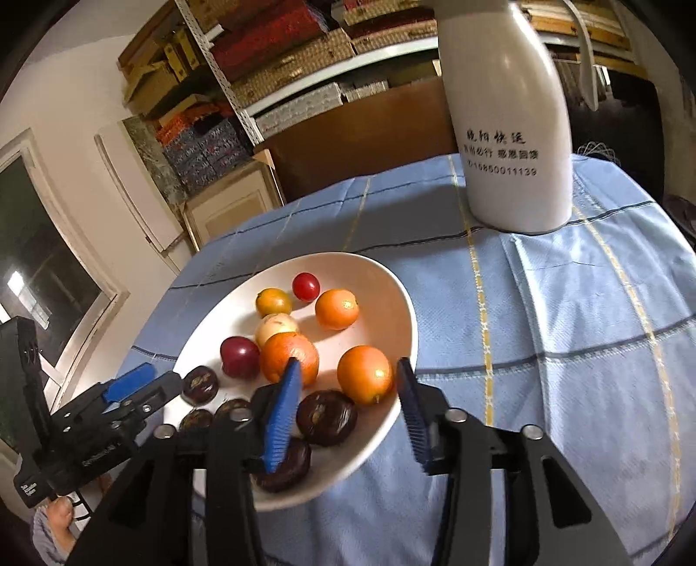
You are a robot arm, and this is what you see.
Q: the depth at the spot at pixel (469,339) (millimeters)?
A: It's 190 mm away.
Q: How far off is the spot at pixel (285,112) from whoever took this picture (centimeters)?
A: It's about 92.4 cm away.
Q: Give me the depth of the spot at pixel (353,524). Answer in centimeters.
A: Roughly 12.3 cm.
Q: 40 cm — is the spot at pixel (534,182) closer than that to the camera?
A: Yep
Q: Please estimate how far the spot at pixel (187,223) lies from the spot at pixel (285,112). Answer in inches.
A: roughly 31.6 in
